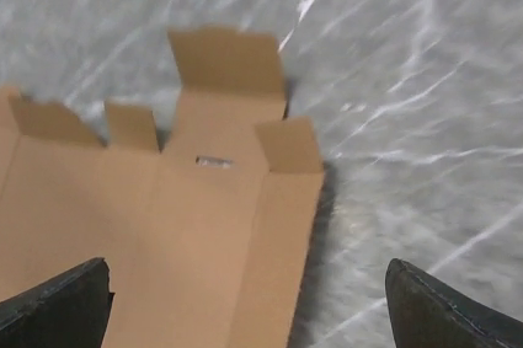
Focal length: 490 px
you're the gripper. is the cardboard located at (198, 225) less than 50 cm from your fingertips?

yes

